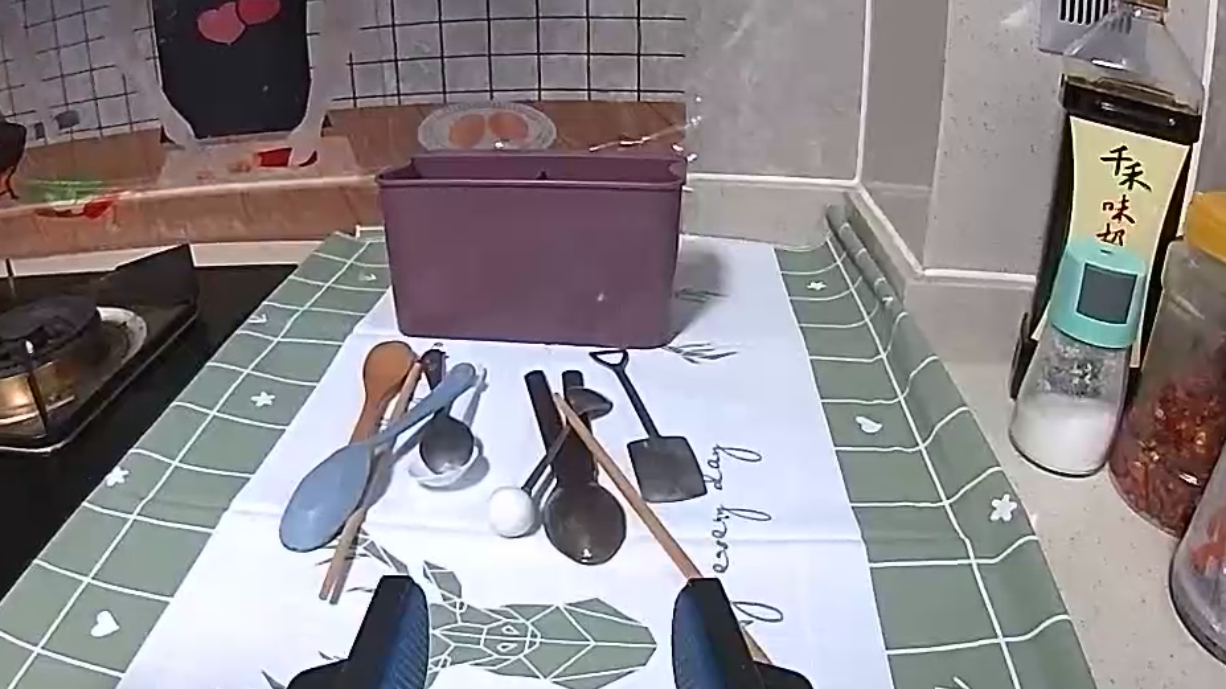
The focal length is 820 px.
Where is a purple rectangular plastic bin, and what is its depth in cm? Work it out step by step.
Position in the image: (500, 247)
Opposite edges: (388, 247), (678, 251)
Size in the image = √((678 − 388)² + (251 − 247)²) = 290 px
Actual size ≈ 17.9 cm
Depth = focal length × actual size / size in the image = 820 × 17.9 / 290 = 50.6 cm
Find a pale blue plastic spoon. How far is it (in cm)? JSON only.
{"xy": [331, 492], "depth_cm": 36.6}
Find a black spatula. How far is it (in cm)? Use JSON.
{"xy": [669, 474], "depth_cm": 39.1}
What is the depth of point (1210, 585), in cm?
25.3
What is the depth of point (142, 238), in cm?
73.6
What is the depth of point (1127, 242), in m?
0.353
